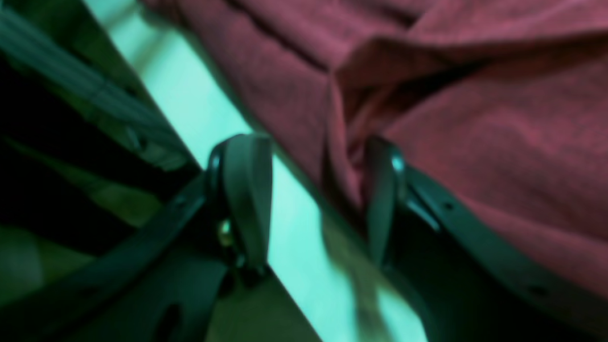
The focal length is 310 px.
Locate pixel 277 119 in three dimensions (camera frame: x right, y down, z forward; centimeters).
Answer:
(-1.4, -2.7, 16.9)

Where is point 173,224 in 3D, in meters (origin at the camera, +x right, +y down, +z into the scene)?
(-0.030, 0.013, 0.074)

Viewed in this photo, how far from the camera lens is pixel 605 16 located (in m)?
0.112

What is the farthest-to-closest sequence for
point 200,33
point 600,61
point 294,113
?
point 200,33 > point 294,113 > point 600,61

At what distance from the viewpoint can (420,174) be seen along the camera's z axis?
8.9 centimetres

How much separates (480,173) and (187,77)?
0.216 meters

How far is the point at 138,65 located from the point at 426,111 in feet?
0.856

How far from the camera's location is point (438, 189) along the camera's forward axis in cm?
8.3

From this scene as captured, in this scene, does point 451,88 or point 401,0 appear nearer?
point 451,88

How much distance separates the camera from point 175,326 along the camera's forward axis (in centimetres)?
7.1

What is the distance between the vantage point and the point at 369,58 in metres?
0.130

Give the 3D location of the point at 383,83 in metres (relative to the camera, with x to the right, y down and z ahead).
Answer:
(0.036, -0.039, 0.140)

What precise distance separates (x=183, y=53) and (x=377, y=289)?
0.235 m

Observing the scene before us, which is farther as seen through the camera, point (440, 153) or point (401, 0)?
point (401, 0)

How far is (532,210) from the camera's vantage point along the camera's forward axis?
10.8 centimetres

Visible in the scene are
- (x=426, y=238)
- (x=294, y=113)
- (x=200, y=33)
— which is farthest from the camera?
(x=200, y=33)

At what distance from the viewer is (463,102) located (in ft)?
0.411

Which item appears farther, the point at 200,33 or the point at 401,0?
the point at 200,33

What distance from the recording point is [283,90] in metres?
0.171

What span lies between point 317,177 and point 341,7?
0.113m

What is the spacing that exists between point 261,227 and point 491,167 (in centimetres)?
8.9

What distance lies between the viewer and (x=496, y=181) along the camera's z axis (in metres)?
0.114

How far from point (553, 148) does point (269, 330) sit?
92.5 centimetres
